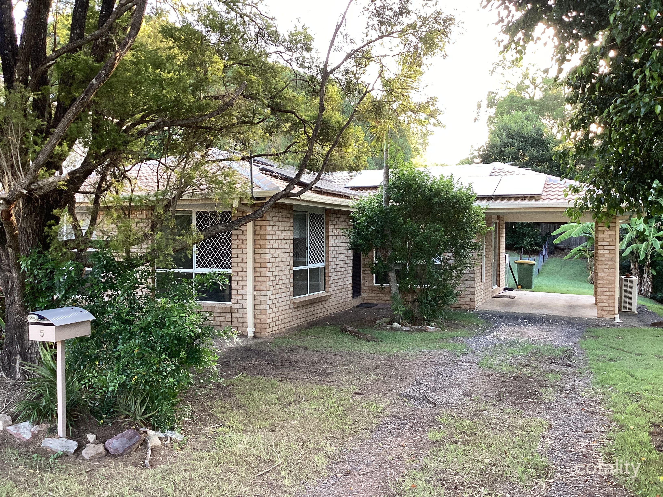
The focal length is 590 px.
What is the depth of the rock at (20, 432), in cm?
508.9
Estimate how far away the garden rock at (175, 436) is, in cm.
507.7
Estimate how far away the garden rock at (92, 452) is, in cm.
466.1
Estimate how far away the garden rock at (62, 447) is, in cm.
475.4
